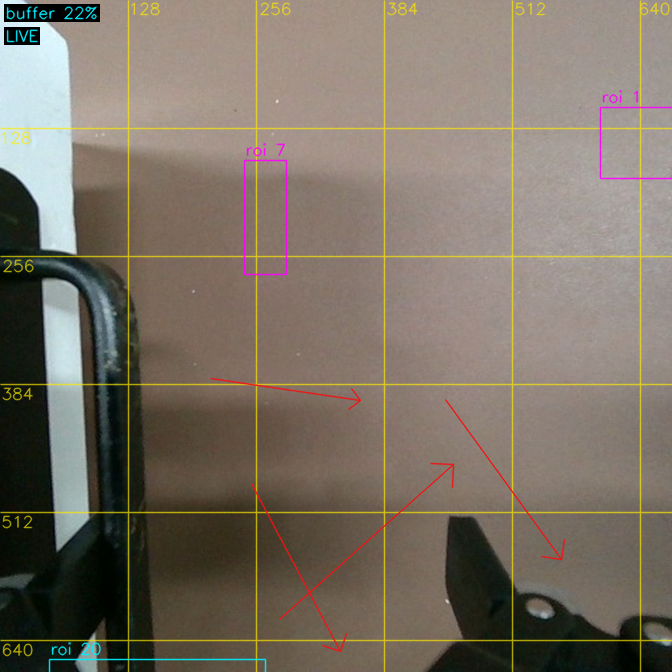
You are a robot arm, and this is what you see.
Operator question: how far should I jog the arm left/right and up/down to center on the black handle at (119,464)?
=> 3.8cm left, 3.6cm up.
